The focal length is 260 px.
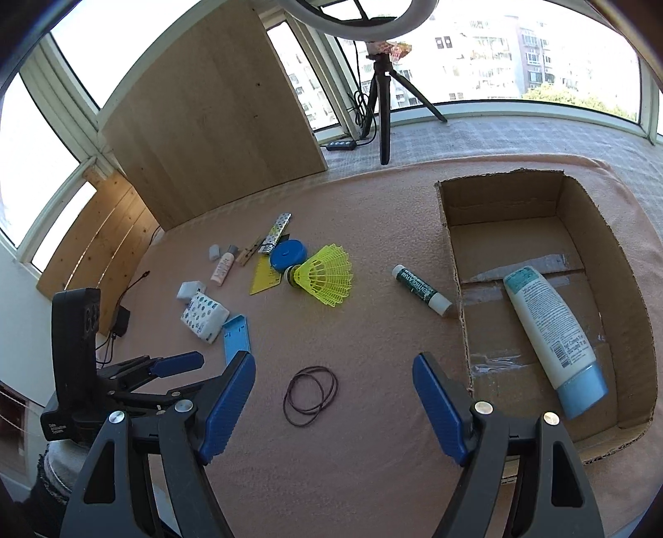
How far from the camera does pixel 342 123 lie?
0.466 meters

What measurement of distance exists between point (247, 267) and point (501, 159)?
43.1 centimetres

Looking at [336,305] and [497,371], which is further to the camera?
[336,305]

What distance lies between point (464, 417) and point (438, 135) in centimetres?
48.4

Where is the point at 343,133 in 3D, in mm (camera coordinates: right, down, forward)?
(24, -339, 488)

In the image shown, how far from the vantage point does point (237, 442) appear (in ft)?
0.747

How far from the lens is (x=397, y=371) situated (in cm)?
21.3

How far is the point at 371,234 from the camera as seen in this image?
0.310 meters

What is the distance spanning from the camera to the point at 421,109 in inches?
16.79

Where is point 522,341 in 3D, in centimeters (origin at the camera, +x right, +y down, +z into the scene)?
(16.3, 4.6, 17.3)

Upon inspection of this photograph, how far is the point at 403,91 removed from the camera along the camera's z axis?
403 millimetres

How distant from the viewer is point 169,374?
207mm

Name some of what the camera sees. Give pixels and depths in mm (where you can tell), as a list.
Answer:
- white lotion tube (551, 331)
- rubber bands (311, 395)
- cardboard box (452, 265)
- tripod (383, 104): 329 mm

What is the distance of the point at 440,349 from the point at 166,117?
0.648 metres

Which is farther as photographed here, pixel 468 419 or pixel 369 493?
pixel 369 493

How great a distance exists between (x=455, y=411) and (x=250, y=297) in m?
0.308

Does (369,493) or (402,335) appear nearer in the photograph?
(369,493)

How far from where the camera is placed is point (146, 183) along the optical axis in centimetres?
52.4
